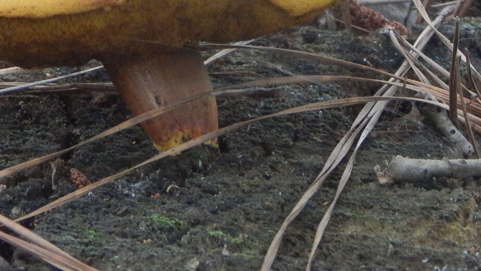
<question>How wide must the gripper open to fit around the mushroom stem (metres)?</question>
<answer>0.014 meters</answer>
<question>How far is the mushroom stem from me, looking through this camera?
A. 0.198 meters
B. 0.091 meters
C. 0.429 meters
D. 0.042 meters</question>
<answer>A.</answer>
